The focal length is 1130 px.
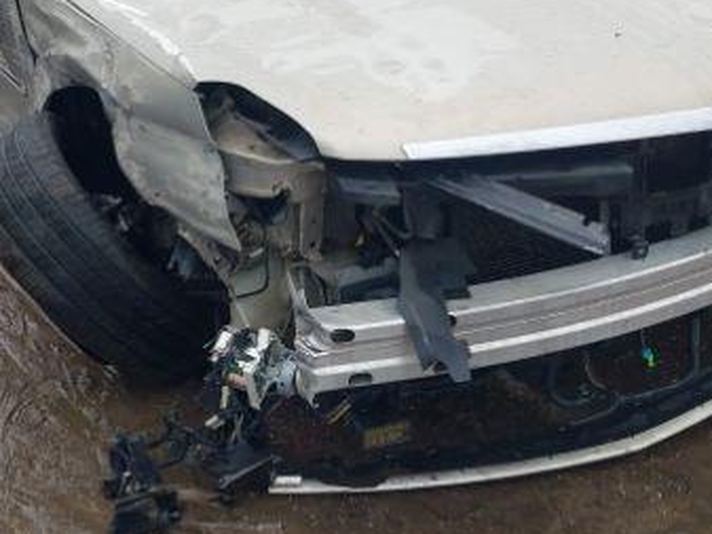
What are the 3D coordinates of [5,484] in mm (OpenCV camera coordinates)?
(-889, 549, 2873)

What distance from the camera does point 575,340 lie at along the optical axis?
2426 mm

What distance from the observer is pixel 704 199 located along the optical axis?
2564mm

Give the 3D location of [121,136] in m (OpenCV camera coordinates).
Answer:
(-0.56, -0.31, 2.68)

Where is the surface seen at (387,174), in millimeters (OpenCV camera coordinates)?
(64, -190, 2296)

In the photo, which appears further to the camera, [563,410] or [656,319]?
[563,410]

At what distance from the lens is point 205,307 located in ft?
9.56

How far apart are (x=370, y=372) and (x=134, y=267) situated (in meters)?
0.76

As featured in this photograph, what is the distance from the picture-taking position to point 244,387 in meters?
2.38

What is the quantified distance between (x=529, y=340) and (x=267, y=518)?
81 cm

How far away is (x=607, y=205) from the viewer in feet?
8.18

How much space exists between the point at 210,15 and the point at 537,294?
1016mm

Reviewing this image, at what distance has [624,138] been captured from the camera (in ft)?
7.63

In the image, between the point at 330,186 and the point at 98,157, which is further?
the point at 98,157

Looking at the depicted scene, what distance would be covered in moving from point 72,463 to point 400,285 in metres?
1.14

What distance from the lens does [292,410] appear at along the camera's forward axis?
305 cm

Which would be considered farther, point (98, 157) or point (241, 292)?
point (98, 157)

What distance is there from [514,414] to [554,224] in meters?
0.91

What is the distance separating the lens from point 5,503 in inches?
111

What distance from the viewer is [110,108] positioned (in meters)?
2.74

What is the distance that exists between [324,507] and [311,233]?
2.54 feet
